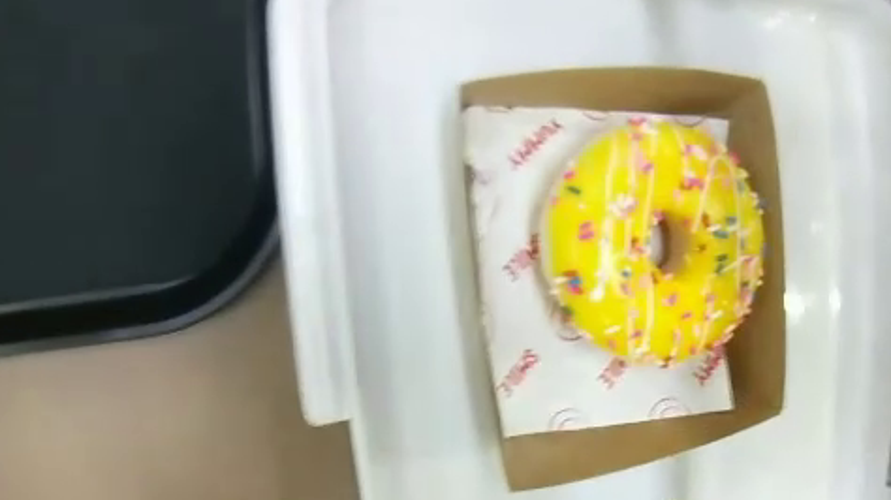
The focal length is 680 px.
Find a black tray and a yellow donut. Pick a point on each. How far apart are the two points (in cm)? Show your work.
Black tray: at (98, 205), depth: about 20.6 cm
Yellow donut: at (645, 177), depth: about 23.5 cm
Difference in the image plane: about 19.3 cm
Depth difference = 23.5 - 20.6 = 2.9 cm
Distance = sqrt(difference in the image plane^2 + depth difference^2) = sqrt(19.3^2 + 2.9^2) = 19.5 cm
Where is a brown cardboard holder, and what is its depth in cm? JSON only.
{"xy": [538, 459], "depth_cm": 25.0}
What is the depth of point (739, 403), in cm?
27.9
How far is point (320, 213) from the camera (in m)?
0.213
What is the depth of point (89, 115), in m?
0.201
